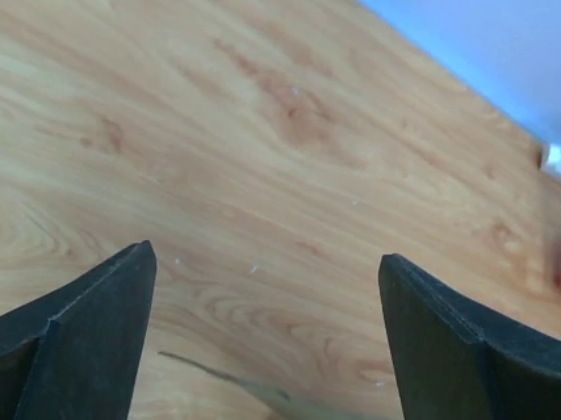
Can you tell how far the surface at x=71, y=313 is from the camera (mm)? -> About 93 millimetres.
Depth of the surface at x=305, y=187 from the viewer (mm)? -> The camera is 442 millimetres from the surface at x=305, y=187.
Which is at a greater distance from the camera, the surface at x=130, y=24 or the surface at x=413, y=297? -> The surface at x=130, y=24 lies farther out.
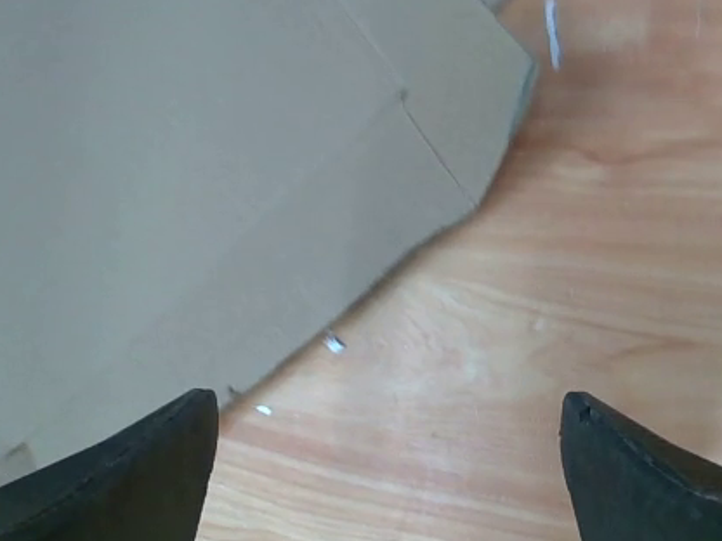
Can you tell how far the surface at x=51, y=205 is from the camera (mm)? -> About 352 millimetres.
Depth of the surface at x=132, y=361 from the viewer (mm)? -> The camera is 320 millimetres from the surface at x=132, y=361.
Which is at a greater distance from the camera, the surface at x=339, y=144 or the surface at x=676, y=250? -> The surface at x=339, y=144 lies farther out.
